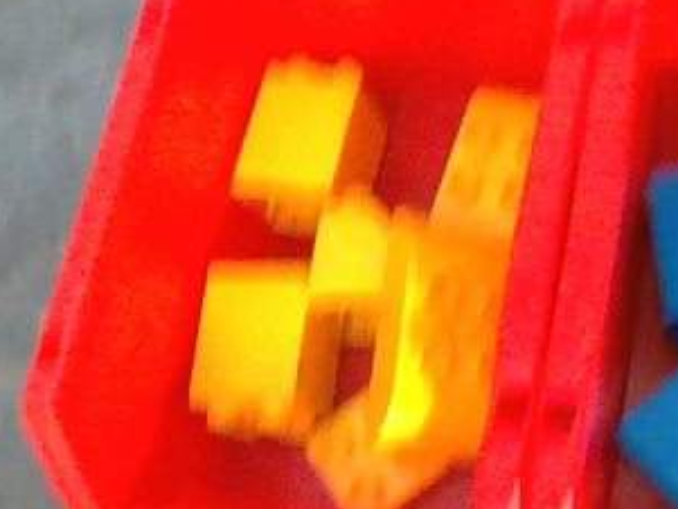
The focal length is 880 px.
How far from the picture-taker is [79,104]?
0.352 metres

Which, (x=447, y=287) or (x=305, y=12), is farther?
(x=305, y=12)

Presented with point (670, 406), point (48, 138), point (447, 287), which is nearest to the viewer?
point (670, 406)

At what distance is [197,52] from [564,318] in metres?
0.132

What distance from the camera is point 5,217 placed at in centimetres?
34.5

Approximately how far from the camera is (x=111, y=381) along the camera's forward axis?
9.11 inches

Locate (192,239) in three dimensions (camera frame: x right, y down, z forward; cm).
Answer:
(-4.0, -0.4, 25.7)

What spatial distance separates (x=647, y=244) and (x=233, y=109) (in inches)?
4.97

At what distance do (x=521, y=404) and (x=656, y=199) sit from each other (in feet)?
0.265

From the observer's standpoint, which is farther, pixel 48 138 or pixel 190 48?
pixel 48 138

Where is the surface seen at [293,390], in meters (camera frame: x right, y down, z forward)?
(-0.012, 0.037, 0.243)

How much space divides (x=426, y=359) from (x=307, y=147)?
81mm

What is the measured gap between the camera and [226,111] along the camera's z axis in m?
0.266

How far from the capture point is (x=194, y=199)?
25.7 centimetres

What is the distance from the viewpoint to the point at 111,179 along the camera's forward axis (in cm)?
23.1

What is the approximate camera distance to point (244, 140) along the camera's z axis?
274 mm

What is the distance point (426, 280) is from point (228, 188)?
3.00 inches

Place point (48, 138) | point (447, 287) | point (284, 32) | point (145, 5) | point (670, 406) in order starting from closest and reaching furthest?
point (670, 406) < point (447, 287) < point (145, 5) < point (284, 32) < point (48, 138)

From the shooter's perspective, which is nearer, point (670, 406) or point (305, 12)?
point (670, 406)

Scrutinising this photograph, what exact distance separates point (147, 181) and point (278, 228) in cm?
5.7

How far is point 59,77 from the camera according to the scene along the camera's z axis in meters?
0.360

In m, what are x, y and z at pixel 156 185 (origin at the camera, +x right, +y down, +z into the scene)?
(-0.047, -0.018, 0.242)

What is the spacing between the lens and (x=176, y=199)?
250 mm
